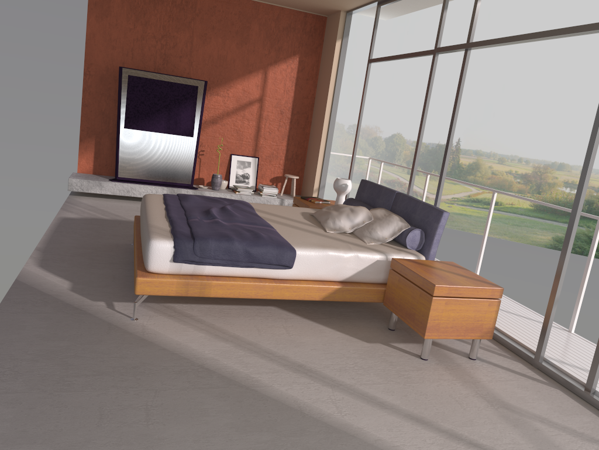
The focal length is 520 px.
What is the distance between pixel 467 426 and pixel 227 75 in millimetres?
6458

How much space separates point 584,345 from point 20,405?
3996mm

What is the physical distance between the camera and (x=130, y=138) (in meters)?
7.32

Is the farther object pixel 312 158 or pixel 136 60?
pixel 312 158

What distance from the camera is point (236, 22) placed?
781cm

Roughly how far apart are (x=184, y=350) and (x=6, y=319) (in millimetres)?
1159

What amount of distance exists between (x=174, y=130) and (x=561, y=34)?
5240mm

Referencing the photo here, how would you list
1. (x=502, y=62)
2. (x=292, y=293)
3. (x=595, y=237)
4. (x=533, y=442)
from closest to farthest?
(x=533, y=442) < (x=292, y=293) < (x=595, y=237) < (x=502, y=62)

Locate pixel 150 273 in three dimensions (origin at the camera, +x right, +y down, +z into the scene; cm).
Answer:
(-104, 34, 362)

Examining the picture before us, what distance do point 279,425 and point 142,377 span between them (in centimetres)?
82

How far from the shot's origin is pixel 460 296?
3.53 meters

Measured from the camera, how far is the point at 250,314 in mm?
3962

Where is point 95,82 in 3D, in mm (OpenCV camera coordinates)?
(-2921, -2033, 7434)

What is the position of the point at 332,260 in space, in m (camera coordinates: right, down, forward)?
(0.25, 0.27, 3.98)

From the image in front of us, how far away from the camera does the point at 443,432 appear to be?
2.75 m

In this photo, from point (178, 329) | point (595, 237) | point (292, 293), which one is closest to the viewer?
point (178, 329)

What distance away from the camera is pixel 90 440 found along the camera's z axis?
89.4 inches

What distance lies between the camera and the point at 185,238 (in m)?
3.65

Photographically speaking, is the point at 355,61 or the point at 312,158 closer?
the point at 312,158

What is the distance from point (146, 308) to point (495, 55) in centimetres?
2231

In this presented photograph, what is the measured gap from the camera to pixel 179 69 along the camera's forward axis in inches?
304

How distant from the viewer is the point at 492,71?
22475mm

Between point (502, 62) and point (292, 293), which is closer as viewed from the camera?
point (292, 293)
